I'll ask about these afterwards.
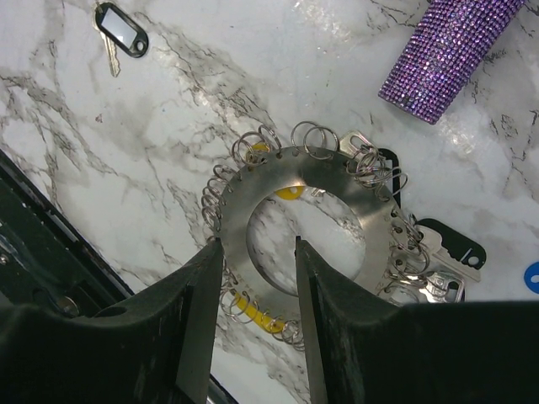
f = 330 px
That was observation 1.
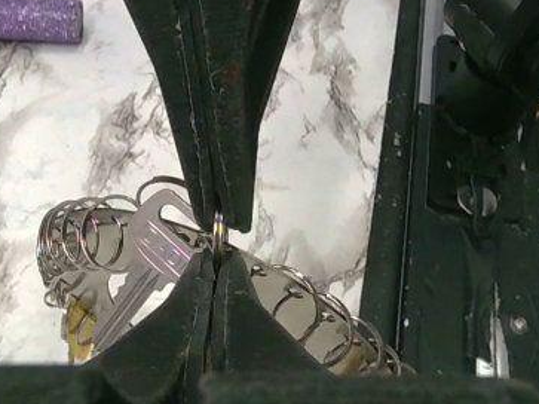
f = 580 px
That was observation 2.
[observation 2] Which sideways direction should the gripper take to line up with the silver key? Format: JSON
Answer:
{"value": "left"}
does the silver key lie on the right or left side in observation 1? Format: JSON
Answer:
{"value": "right"}
